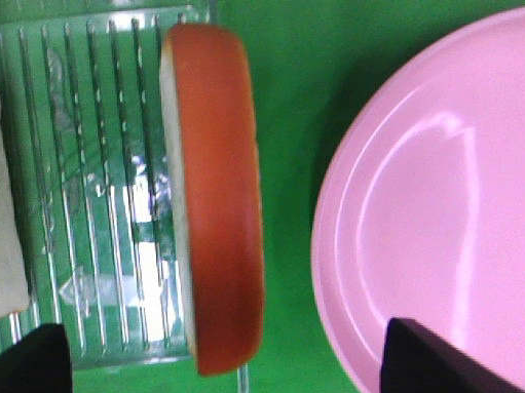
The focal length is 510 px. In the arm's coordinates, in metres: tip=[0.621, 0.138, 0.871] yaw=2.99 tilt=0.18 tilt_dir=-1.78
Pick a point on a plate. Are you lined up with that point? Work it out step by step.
Plate: pixel (435, 223)
Where the gripper would land: (222, 344)
Offset right in the picture ≈ 0.108 m
Offset up in the picture ≈ 0.009 m
Picture right, in the arm's axes = (cos(yaw), sin(yaw)) = (cos(2.99), sin(2.99)) = (-0.989, 0.151)
Picture up, in the arm's axes = (-sin(yaw), cos(yaw)) = (-0.151, -0.989)
Move = offset right * picture right + offset up * picture up = 0.108 * (-0.989, 0.151) + 0.009 * (-0.151, -0.989) = (-0.108, 0.007) m
New position = tip + move = (0.621, 0.138) + (-0.108, 0.007) = (0.513, 0.145) m
Distance to move = sqrt((-0.108)^2 + 0.007^2) = 0.108 m
Lined up (within 0.02 m)? 0.108 >= 0.02, so no
